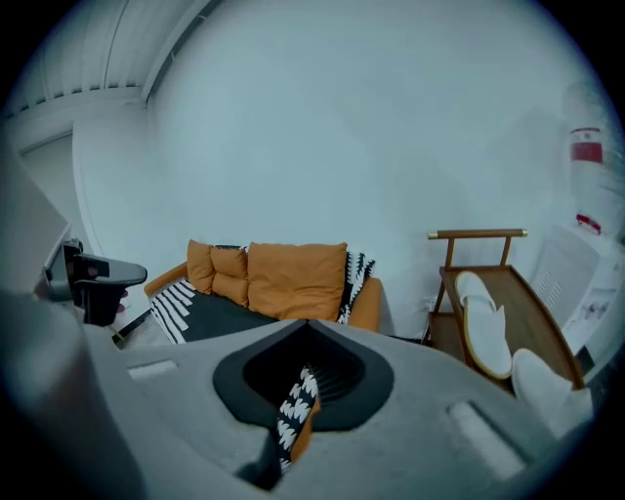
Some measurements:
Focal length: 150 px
- Say which is more distant from the camera: point [196, 147] or point [425, 317]. Use a full sentence.
- Depth comparison of point [196, 147] and point [425, 317]: the farther is point [196, 147].
- depth from camera for point [365, 140]
Roughly is fine. Use a full sentence.
- The distance from the camera to point [365, 140] comes out to 44 centimeters.
- quick q: point [292, 209] under 100 centimeters from the cam?
- yes
